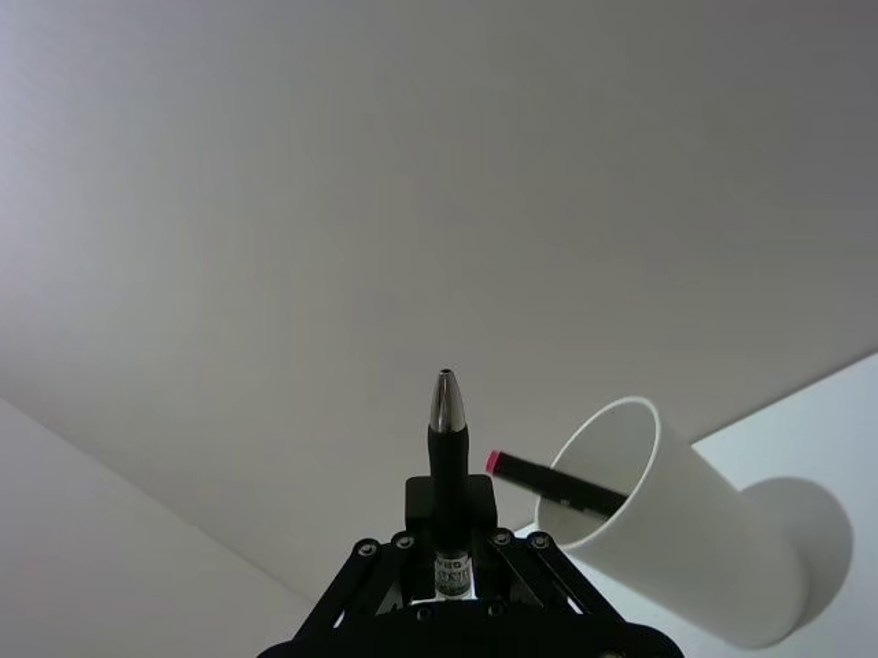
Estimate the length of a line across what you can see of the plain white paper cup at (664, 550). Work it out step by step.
True size ~ 6.7 cm
Edges: (630, 586), (729, 484)
Size in the image = sqrt((729 - 630)**2 + (586 - 484)**2) = 142 px
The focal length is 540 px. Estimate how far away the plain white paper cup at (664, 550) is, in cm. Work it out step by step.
Distance from the camera = focal length * true size / size in the image = 540 * 6.7 / 142 = 25.5 cm
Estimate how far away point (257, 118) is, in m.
0.36
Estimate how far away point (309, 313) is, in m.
0.46
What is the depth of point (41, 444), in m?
0.71
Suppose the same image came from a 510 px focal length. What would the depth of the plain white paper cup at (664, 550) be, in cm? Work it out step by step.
Distance from the camera = focal length * true size / size in the image = 510 * 6.7 / 142 = 24.1 cm
